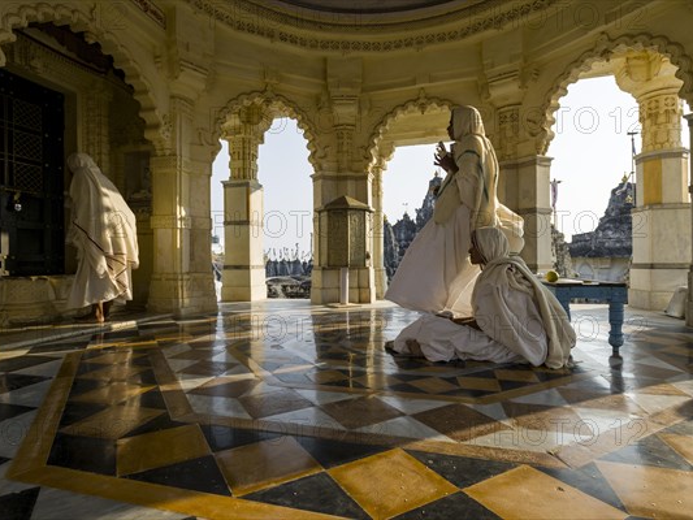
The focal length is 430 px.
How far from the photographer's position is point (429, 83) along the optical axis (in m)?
9.40

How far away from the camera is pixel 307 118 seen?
9.72 metres

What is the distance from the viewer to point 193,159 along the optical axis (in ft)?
26.2

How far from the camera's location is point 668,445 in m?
2.10

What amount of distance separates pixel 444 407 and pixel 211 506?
156 cm

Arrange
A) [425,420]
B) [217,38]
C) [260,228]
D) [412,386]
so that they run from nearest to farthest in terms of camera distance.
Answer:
[425,420] → [412,386] → [217,38] → [260,228]

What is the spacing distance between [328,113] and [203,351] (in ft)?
23.0

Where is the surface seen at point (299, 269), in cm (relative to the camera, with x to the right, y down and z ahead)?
(-296, 61, 2702)

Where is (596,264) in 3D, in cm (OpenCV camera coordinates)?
(1349, 24, 2355)

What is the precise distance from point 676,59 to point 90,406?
330 inches

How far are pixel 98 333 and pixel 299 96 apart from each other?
663cm

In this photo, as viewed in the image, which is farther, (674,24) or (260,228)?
(260,228)

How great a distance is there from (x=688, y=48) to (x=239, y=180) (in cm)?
909

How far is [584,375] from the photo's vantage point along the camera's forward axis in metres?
3.44

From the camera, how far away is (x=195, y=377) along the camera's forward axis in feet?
10.9

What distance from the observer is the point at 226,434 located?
7.25 feet

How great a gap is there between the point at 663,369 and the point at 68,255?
26.5ft

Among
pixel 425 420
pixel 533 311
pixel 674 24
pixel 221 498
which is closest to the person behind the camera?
pixel 221 498

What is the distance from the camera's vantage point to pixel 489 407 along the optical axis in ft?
8.77

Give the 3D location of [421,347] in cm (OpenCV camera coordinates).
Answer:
(70, 82, 401)

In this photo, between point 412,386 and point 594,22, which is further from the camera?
point 594,22

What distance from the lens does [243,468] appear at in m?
1.85

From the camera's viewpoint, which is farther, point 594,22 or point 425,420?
point 594,22
